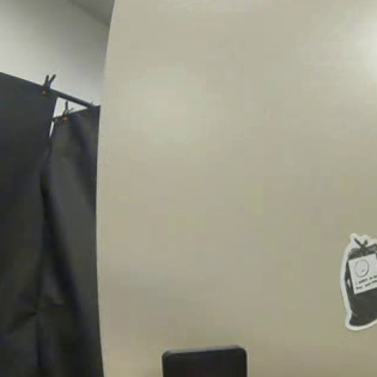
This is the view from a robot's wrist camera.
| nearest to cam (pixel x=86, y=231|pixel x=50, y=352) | pixel x=50, y=352 |
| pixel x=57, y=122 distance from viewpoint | 1.50 meters |
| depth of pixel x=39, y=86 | 1.44 meters |
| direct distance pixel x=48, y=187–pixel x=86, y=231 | 0.27 meters |
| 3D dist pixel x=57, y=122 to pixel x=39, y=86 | 0.19 meters |
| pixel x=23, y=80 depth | 1.34 meters |
